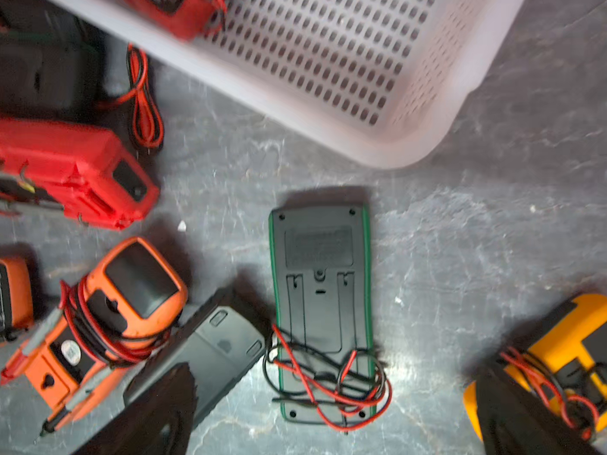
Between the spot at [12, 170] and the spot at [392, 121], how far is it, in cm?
The distance is about 29.9 centimeters.
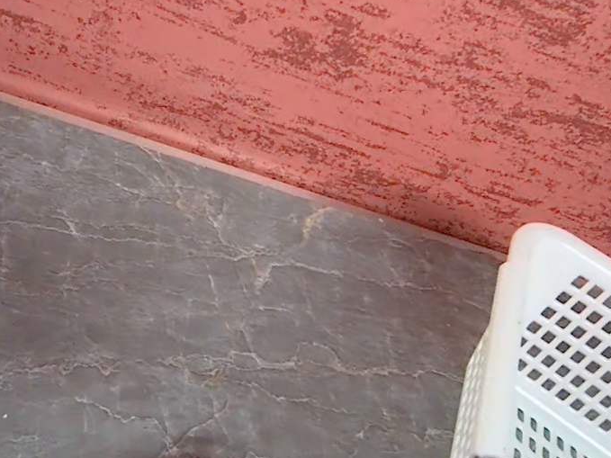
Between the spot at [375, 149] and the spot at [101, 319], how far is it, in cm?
The distance is about 26.7 centimeters.
